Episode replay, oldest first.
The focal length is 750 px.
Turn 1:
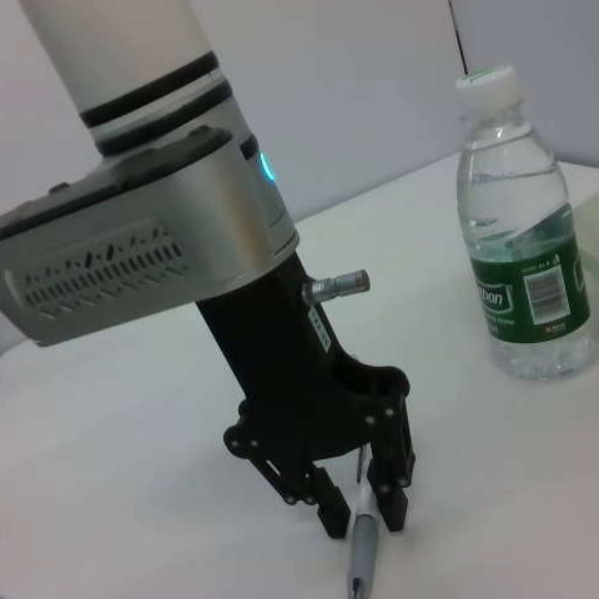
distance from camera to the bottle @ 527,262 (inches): 15.9
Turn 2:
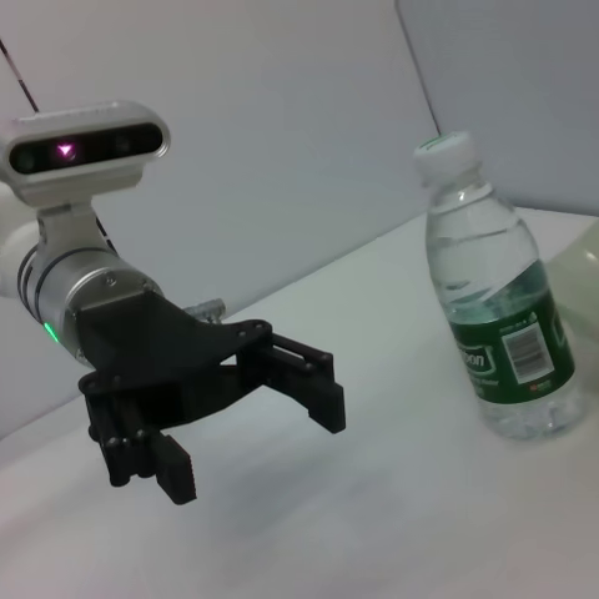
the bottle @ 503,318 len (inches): 7.0
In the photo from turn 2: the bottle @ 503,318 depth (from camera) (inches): 15.6
